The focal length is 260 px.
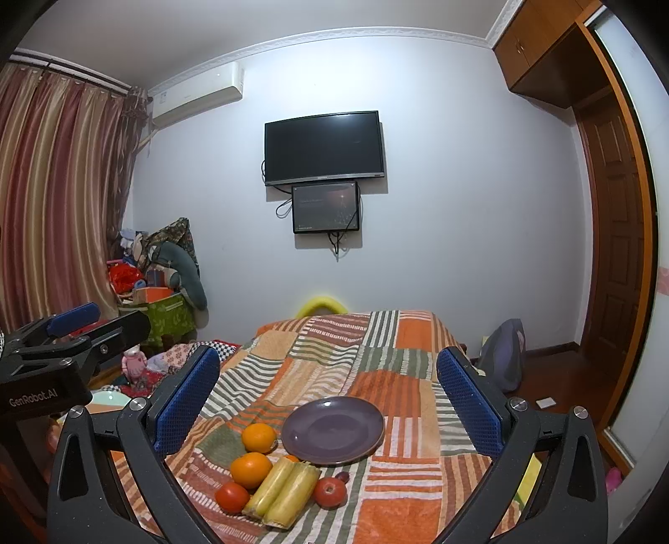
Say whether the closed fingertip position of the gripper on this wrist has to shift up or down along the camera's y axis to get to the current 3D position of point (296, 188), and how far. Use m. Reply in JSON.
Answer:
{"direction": "up", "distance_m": 0.569}

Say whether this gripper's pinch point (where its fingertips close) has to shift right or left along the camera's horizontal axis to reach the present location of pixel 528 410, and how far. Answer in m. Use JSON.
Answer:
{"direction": "right", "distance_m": 0.067}

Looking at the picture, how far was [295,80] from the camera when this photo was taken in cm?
141.8

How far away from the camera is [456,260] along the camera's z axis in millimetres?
1466

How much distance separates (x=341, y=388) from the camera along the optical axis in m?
0.585

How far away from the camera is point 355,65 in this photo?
1.338m

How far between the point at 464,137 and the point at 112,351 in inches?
72.51

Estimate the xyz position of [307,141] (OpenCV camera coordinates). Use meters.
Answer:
(-0.119, -0.827, 1.421)

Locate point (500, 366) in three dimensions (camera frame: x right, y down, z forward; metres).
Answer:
(1.029, 0.527, 1.220)

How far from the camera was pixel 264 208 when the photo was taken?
5.260ft

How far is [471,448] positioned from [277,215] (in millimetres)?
1554

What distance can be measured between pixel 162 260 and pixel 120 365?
922 millimetres

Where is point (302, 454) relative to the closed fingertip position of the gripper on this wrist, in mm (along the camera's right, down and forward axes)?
(-43, 264, 235)

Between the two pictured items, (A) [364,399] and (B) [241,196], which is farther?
(B) [241,196]

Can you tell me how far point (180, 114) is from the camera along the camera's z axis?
1557 millimetres

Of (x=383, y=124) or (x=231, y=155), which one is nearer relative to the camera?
(x=383, y=124)

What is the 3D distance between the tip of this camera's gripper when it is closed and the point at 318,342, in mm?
670

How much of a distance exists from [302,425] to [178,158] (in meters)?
2.051

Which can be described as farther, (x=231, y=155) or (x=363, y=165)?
(x=231, y=155)

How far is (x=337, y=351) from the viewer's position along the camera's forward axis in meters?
0.750

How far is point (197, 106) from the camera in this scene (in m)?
1.508

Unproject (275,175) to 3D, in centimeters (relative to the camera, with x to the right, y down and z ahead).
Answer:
(-31.5, -62.9, 148.4)

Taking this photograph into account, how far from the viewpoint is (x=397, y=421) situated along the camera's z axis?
1.427ft

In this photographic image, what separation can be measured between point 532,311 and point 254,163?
7.251 ft

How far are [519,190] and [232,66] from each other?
2.193 meters
